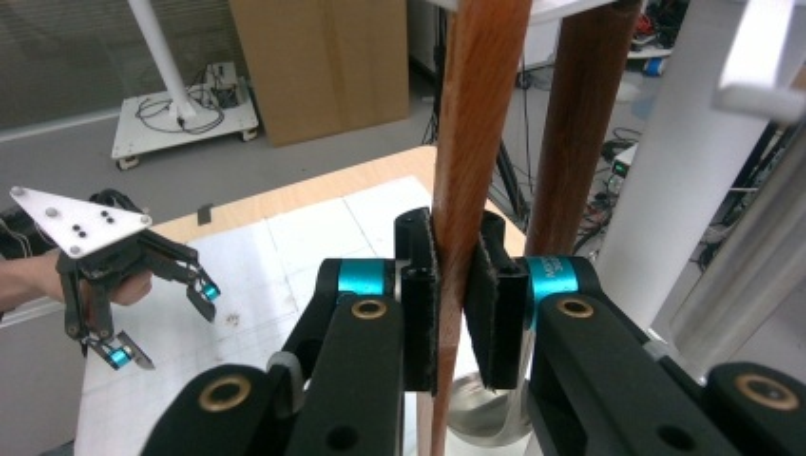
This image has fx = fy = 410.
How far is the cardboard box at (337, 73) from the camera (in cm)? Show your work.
True size ≈ 74.4 cm
Edges: (249, 73), (407, 73)
Size in the image = 407 − 249 = 158 px
Depth = focal length × true size / size in the image = 410 × 74.4 / 158 = 193.1 cm
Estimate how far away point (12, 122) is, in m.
2.166
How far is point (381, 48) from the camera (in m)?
1.935
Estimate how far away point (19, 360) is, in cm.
124.0
